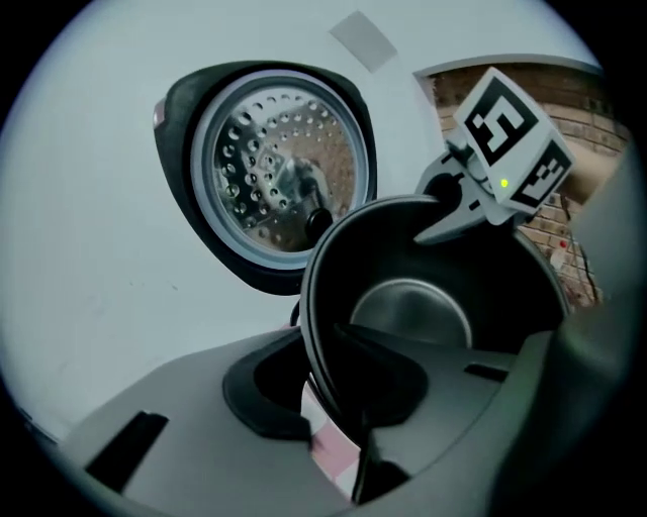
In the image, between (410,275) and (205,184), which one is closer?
(205,184)

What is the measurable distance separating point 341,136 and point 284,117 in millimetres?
84

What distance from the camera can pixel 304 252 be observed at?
0.636ft

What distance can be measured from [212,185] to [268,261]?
3.52 inches

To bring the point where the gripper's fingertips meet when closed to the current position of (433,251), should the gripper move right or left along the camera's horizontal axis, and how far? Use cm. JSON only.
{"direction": "right", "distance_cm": 12.9}

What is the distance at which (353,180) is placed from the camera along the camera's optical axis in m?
0.213

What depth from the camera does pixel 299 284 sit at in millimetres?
185

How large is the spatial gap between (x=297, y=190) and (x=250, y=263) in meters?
0.094

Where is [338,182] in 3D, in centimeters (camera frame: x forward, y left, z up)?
(19.7, -2.3, 10.0)

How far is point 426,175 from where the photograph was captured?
0.533ft

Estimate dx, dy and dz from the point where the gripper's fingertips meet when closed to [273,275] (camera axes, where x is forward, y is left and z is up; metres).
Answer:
(0.050, 0.060, 0.031)

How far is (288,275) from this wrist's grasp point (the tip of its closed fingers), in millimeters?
84

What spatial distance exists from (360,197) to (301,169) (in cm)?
10.9

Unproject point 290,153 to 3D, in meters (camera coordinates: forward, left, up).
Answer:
(0.143, 0.032, 0.107)

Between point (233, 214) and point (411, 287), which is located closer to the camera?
point (233, 214)

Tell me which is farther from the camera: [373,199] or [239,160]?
[373,199]

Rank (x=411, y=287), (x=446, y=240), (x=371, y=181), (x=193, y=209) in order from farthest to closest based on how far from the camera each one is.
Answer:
(x=371, y=181), (x=411, y=287), (x=446, y=240), (x=193, y=209)

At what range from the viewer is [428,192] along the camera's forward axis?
6.40 inches

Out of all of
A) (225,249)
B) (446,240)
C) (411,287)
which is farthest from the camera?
(411,287)

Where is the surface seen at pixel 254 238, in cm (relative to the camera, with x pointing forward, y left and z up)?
(14.4, 6.7, 1.6)

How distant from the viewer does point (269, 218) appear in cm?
15.1

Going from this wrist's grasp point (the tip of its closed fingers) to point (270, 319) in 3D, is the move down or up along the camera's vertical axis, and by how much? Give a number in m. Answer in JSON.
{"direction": "down", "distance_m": 0.104}

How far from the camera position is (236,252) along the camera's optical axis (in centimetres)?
12.9

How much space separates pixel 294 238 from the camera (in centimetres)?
18.0

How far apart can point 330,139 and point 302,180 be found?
0.223 ft

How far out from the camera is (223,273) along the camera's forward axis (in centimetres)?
27.6

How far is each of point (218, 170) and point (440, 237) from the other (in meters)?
0.230
